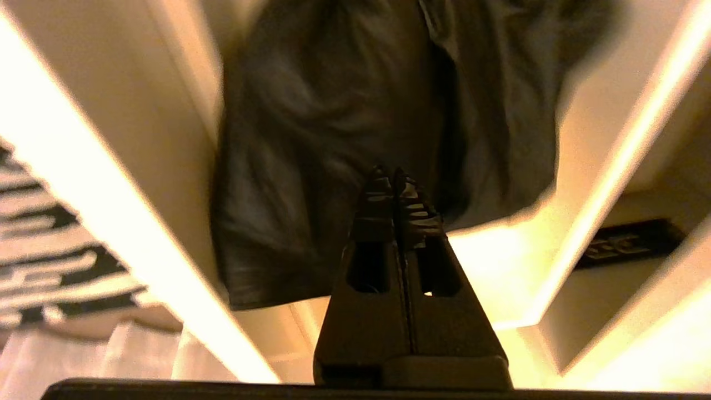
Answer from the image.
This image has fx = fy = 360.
- what is distance of point [73, 236] to the camera
(in mm) Digits only.
= 617
- what is distance of point [29, 235] to the camera
(in mm) Digits only.
= 599
- what is distance of point [4, 173] to the camera
(in mm) Digits only.
= 518
- what is distance of point [71, 288] to the camera
(in mm) Digits only.
= 700
- what is distance of point [64, 225] to the camera
(in mm) Digits only.
= 602
- Calculate the distance from point [4, 173] to point [29, 235]. (in mm) Digits only.
= 135
